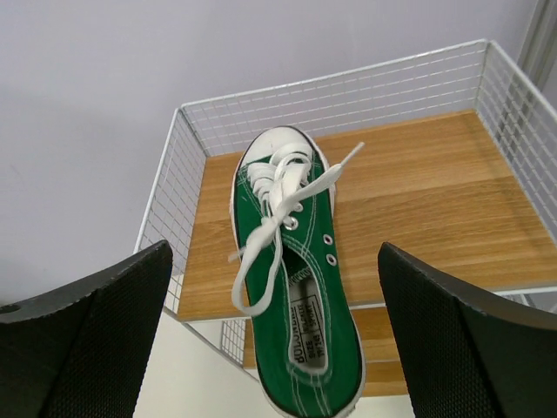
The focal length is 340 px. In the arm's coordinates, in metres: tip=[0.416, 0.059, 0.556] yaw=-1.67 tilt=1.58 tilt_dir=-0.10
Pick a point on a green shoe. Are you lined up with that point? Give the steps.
Green shoe: at (308, 344)
Going straight down, the gripper lands at: (303, 309)
Offset right in the image ≈ 0.002 m
Offset up in the image ≈ -0.018 m
Image right, in the arm's axes = (cos(yaw), sin(yaw)) = (cos(-1.67), sin(-1.67)) = (-0.099, -0.995)
Image up, in the arm's axes = (-sin(yaw), cos(yaw)) = (0.995, -0.099)
Move = offset right * image right + offset up * image up = 0.002 * (-0.099, -0.995) + (-0.018) * (0.995, -0.099) = (-0.018, 0.000) m
Target = tip + move = (0.416, 0.059) + (-0.018, 0.000) = (0.398, 0.059) m
Distance to move = sqrt((-0.018)^2 + 0.000^2) = 0.018 m
Lined up (within 0.02 m)? 0.018 < 0.02, so yes
